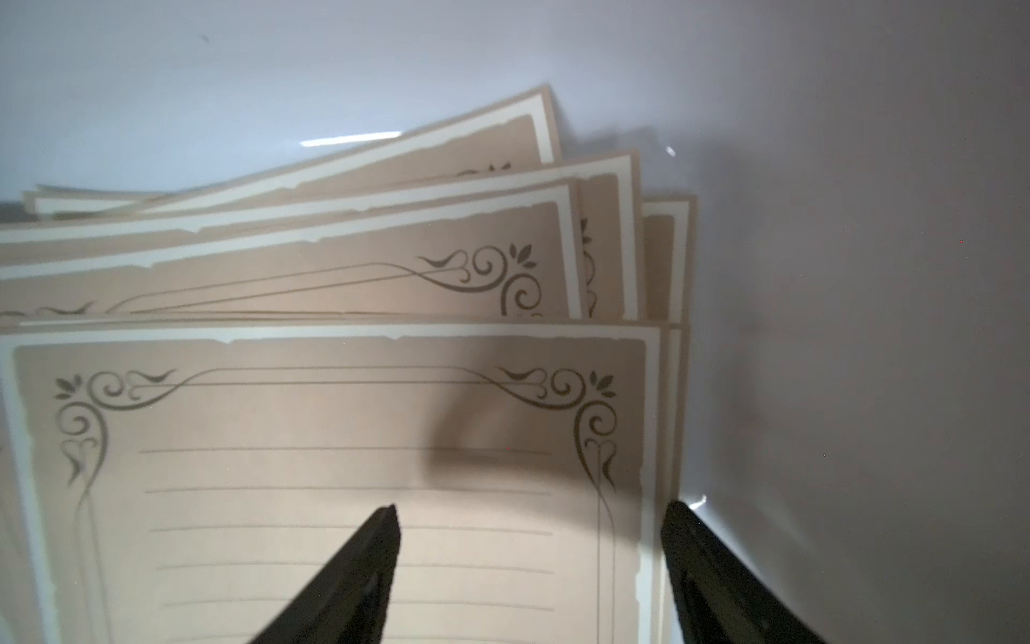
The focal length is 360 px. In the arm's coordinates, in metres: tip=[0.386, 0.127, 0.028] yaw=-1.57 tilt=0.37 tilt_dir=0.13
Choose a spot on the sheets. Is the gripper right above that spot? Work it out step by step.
Sheets: at (335, 446)
Spot straight below the gripper: (525, 499)
Error right in the image ~ -0.057 m
Error up in the image ~ 0.014 m
Image right, in the arm's axes = (cos(yaw), sin(yaw)) = (cos(-1.57), sin(-1.57)) = (0.001, -1.000)
Image up, in the arm's axes = (-sin(yaw), cos(yaw)) = (1.000, 0.001)
Move = error right * image right + error up * image up = -0.057 * (0.001, -1.000) + 0.014 * (1.000, 0.001) = (0.014, 0.057) m
Target = tip + move = (0.386, 0.127) + (0.014, 0.057) = (0.400, 0.184) m
Length of the move = sqrt(0.014**2 + 0.057**2) = 0.059 m
Lined up (within 0.02 m)? 0.059 >= 0.02, so no
